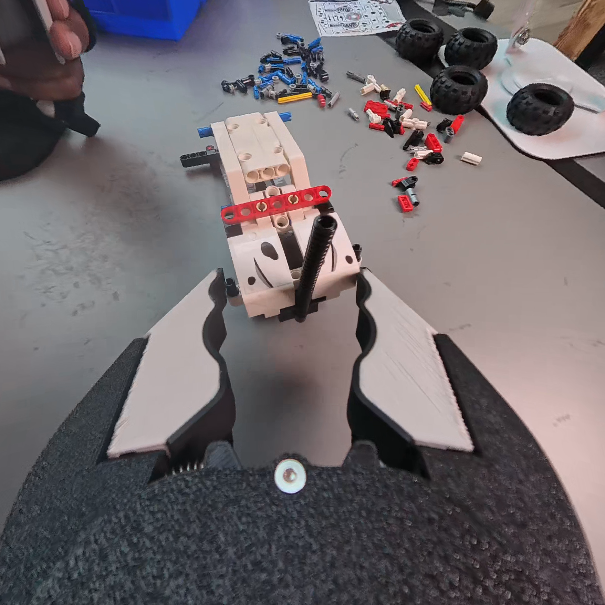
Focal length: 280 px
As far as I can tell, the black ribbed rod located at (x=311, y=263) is 10.9 cm from the camera.
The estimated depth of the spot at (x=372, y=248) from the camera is 22.4 cm.
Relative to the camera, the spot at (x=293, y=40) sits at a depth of 35.3 cm.
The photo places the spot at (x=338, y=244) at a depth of 13.6 cm.
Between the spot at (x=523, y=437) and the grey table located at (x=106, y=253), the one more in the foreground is the spot at (x=523, y=437).
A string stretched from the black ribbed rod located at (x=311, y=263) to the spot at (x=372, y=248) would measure 13.0 cm.
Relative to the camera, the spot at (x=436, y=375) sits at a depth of 7.9 cm.
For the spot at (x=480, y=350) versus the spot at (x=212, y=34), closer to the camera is the spot at (x=480, y=350).
